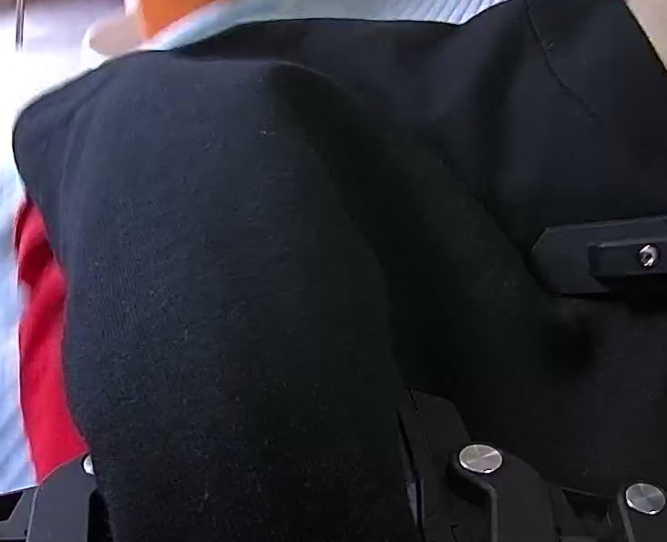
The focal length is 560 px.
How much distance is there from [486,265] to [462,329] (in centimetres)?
2.0

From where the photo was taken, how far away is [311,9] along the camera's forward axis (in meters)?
0.714

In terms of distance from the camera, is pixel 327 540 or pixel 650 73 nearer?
pixel 327 540

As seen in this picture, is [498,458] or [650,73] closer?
[498,458]

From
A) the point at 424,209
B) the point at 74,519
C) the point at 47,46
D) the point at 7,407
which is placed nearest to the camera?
the point at 74,519

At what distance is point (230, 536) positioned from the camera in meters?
0.067

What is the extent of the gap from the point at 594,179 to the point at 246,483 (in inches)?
5.18

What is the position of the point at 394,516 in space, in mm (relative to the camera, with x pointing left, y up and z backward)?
(-9, -34, -72)

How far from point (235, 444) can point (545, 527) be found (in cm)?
4.4

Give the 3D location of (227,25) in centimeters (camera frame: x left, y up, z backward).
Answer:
(13.1, 30.9, -64.9)

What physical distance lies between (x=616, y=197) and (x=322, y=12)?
66.5cm

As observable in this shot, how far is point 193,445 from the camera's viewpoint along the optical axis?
0.073 meters

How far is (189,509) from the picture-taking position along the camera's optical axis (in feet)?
0.225

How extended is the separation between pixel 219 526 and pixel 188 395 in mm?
19

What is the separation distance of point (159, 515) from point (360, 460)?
29mm

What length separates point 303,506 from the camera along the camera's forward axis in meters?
0.070

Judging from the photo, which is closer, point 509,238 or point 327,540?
point 327,540

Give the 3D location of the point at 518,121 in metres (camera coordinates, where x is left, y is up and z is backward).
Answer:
(-0.061, 0.047, -0.173)

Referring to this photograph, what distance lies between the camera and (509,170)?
0.546 ft

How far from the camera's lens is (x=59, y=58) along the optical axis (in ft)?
4.517

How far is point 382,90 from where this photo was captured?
193 millimetres

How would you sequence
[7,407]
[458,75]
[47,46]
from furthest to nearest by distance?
[47,46], [7,407], [458,75]

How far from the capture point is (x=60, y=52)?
4.591ft
